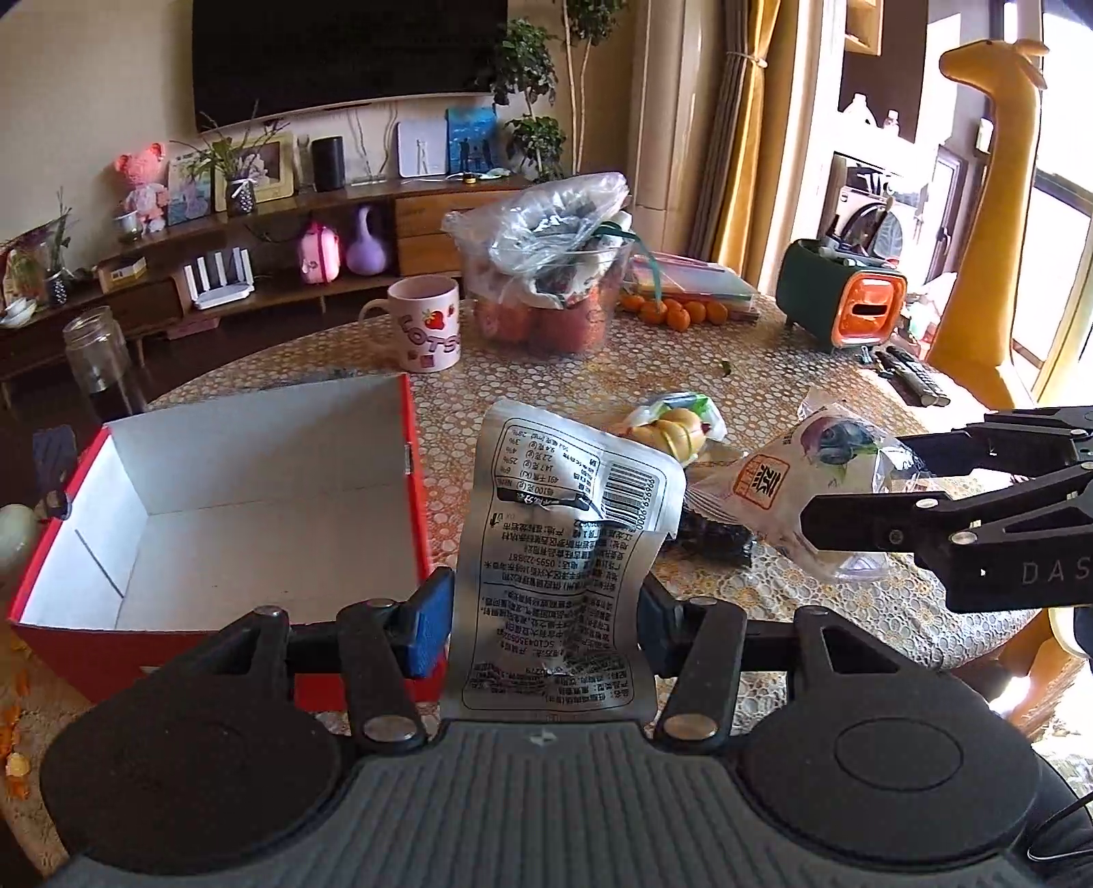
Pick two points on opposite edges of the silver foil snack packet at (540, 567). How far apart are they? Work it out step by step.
Real span ≈ 5.1 cm
Edges: (457, 557), (644, 581)
Span in pixels = √((644 − 457)² + (581 − 557)²) = 189 px
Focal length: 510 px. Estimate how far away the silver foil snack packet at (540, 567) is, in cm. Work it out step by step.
Depth = focal length × real span ÷ span in pixels = 510 × 5.1 ÷ 189 = 13.8 cm
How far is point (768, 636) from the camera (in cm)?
8.7
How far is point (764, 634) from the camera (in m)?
0.09
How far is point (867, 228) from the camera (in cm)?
168.9
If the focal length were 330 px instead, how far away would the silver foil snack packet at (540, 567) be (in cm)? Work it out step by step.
Depth = focal length × real span ÷ span in pixels = 330 × 5.1 ÷ 189 = 8.9 cm
